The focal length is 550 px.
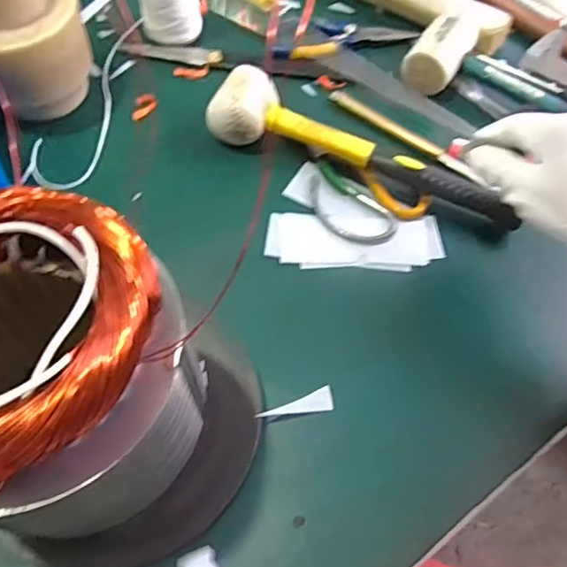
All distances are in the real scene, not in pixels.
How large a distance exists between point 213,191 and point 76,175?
0.387 ft

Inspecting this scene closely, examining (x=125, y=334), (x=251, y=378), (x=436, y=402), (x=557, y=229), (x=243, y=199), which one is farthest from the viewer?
(x=243, y=199)

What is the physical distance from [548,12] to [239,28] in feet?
1.10

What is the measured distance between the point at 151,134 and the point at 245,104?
10.4cm

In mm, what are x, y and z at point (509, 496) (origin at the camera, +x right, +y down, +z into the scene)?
(462, 437, 1062)

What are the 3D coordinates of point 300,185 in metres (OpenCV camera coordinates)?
(0.016, -0.085, 0.494)

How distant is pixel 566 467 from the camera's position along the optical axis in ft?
3.67

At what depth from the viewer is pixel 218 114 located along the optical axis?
48.6 cm

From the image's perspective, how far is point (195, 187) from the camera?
1.656 feet

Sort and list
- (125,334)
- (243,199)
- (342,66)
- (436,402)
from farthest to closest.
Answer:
(342,66) > (243,199) > (436,402) > (125,334)

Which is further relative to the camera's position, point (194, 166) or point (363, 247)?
point (194, 166)

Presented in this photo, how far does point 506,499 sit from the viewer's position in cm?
106.6

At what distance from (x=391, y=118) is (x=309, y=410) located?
0.969ft

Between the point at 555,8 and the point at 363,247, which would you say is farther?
the point at 555,8

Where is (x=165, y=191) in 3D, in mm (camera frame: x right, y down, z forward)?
(-103, -80, 501)

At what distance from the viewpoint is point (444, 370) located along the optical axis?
44.6 cm

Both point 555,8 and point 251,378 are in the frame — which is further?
point 555,8

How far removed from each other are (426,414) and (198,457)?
190mm

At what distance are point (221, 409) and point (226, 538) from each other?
3.34 inches

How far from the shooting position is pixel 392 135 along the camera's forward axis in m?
0.52

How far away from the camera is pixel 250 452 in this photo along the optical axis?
0.36 meters

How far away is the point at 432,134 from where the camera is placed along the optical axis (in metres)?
0.51

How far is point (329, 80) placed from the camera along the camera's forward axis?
56.1 cm
